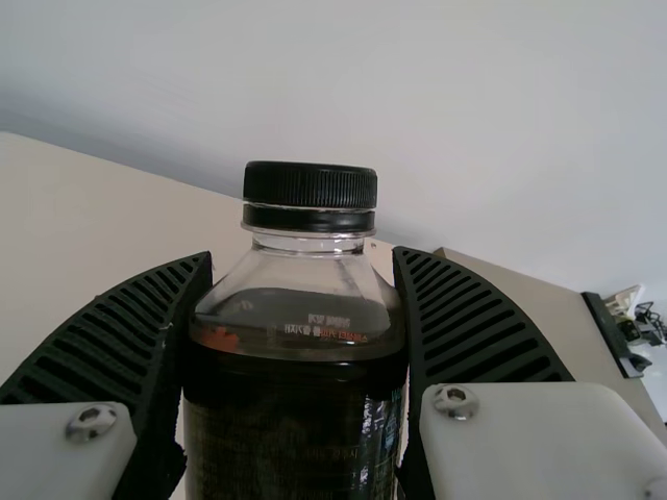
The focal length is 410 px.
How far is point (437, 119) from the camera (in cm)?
59.9
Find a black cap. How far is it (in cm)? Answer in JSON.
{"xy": [323, 188], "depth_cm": 10.0}
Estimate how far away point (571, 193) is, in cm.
77.8
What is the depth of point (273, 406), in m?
0.087
